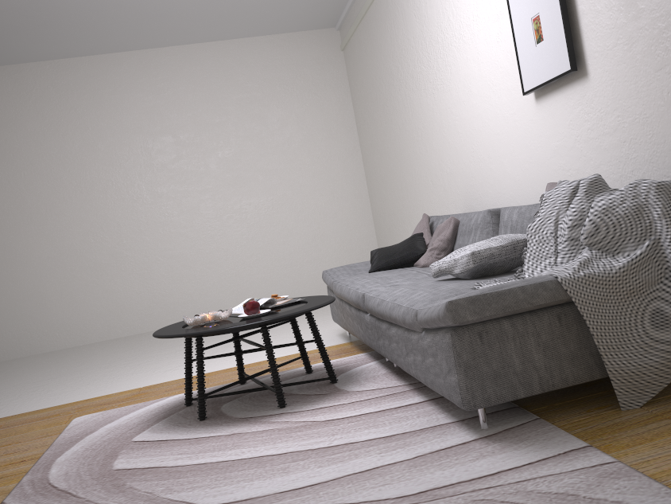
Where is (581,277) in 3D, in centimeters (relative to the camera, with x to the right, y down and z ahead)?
(86, 9, 242)

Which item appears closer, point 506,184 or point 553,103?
point 553,103

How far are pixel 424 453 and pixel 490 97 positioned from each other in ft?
9.20

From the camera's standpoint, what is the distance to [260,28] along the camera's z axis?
26.7 feet

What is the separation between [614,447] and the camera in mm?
2105

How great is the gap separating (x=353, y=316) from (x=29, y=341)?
205 inches

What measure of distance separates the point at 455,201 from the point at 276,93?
12.2 feet

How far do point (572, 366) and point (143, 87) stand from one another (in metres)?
6.95

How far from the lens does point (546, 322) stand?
2441 millimetres

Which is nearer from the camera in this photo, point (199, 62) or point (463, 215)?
point (463, 215)

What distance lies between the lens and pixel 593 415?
7.96 ft

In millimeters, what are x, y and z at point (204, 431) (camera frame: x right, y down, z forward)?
(-579, 799, 3204)

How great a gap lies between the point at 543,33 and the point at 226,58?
18.2ft

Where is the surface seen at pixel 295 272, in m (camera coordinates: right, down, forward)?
(-0.48, 0.25, 8.55)

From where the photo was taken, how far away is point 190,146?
8344 millimetres

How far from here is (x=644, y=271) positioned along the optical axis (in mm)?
2441

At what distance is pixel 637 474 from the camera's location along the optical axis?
6.11 feet

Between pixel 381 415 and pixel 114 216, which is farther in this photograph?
pixel 114 216

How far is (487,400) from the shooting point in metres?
2.41

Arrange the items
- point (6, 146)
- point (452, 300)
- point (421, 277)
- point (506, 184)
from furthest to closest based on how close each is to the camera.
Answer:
point (6, 146)
point (506, 184)
point (421, 277)
point (452, 300)

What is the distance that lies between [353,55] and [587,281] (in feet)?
20.4

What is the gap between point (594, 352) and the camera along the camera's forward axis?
2.47 meters

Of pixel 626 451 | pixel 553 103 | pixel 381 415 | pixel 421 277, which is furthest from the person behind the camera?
pixel 421 277
